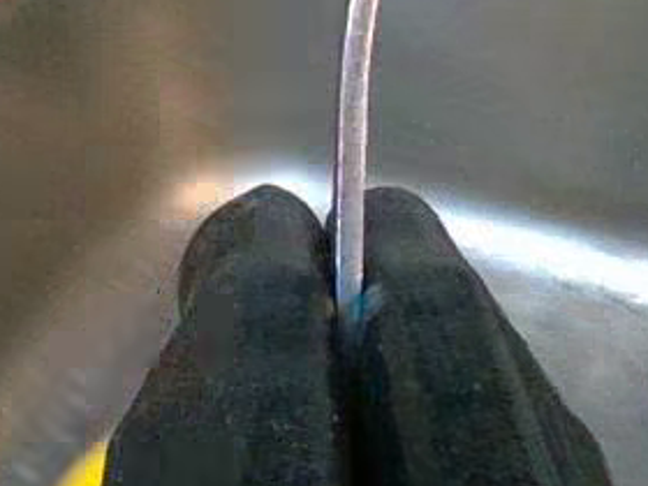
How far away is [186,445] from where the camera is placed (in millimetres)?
61

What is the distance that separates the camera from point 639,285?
371 mm

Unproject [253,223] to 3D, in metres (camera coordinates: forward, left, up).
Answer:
(0.086, 0.007, 0.002)

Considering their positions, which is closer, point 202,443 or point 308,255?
point 202,443

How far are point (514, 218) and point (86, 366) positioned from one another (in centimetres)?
18.2

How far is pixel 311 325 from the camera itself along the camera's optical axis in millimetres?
71

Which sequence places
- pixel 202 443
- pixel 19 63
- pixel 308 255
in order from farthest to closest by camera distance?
pixel 19 63 > pixel 308 255 > pixel 202 443

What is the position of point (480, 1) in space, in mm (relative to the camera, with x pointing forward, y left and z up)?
(321, -54, 84)

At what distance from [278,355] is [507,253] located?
32.8 centimetres

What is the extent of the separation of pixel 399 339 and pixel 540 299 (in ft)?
1.041

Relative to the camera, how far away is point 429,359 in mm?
68

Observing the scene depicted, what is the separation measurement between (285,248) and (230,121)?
1.011ft

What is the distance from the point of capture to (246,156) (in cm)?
39.3

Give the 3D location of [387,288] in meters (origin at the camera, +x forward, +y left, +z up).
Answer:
(0.075, -0.005, -0.004)

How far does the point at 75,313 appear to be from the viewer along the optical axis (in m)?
0.366

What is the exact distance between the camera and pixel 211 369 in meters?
0.066

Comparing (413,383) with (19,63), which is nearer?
(413,383)

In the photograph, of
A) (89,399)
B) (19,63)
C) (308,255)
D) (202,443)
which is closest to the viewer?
(202,443)

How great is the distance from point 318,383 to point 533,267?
0.328 meters

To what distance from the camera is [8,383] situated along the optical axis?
0.344 m

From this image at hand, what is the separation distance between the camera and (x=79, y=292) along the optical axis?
14.46 inches

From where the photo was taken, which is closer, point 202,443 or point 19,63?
point 202,443
